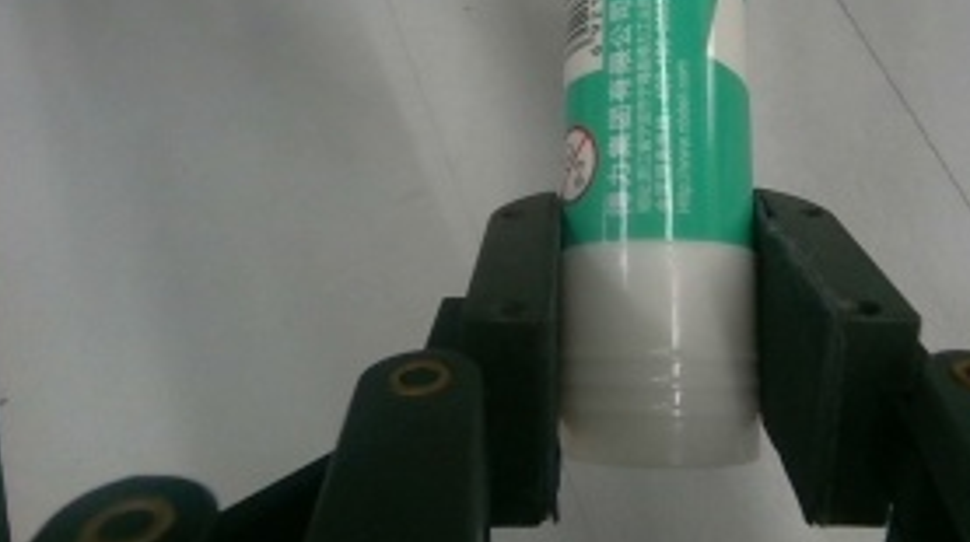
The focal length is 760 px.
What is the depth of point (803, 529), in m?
0.133
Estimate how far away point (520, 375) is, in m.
0.069
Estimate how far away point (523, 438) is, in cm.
7.0
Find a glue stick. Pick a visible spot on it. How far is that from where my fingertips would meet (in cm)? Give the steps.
Where the fingertips would meet: at (647, 256), depth ≈ 11.2 cm
Glue stick: at (656, 173), depth ≈ 7.8 cm
Forward = object depth − fingertip depth = 7.8 − 11.2 = -3.4 cm
Right of the fingertips ≈ -0.2 cm
Down from the fingertips ≈ -1.1 cm
Total distance = √(forward² + right² + down²) = √((-3.4)² + (-0.2)² + (-1.1)²) = 3.6 cm
